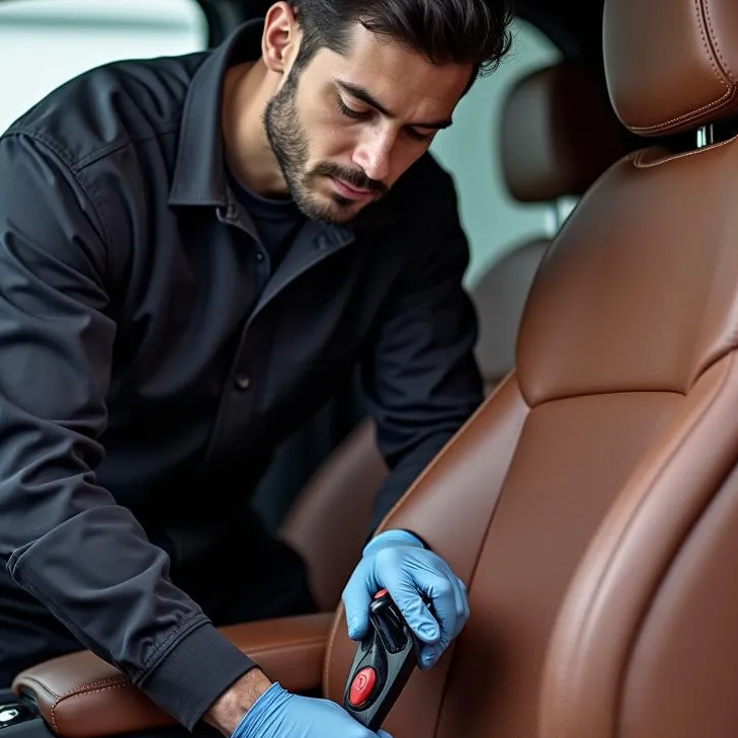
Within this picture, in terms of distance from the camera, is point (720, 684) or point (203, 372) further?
point (203, 372)

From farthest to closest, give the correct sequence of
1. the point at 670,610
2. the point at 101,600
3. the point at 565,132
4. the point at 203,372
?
the point at 565,132
the point at 203,372
the point at 101,600
the point at 670,610

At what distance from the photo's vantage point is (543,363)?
4.50 feet

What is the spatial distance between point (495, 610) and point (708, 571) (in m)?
0.30

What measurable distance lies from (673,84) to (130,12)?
2.16 m

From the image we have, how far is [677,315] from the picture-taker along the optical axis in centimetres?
119

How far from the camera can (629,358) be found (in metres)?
1.24

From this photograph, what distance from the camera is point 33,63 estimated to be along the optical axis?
145 inches

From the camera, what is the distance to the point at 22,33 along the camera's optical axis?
351 centimetres

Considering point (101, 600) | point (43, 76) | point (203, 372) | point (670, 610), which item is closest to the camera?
point (670, 610)

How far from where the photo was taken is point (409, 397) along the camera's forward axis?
5.59 ft

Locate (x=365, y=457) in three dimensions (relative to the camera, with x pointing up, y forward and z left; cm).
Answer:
(-14, 217, 0)

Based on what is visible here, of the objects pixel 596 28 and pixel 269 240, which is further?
pixel 596 28

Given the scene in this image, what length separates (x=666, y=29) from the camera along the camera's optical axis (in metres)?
1.21

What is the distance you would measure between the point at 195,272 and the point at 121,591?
461 millimetres

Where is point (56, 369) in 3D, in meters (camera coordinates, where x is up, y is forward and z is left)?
(0.00, 1.33, 0.31)

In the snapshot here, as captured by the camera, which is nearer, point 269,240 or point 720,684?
point 720,684

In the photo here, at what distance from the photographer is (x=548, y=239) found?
7.25ft

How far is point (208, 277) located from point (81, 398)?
280 mm

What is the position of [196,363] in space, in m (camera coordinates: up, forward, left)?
(0.01, 1.55, 0.20)

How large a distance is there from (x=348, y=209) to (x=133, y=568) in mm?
482

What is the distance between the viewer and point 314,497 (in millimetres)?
2175

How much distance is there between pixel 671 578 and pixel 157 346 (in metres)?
0.73
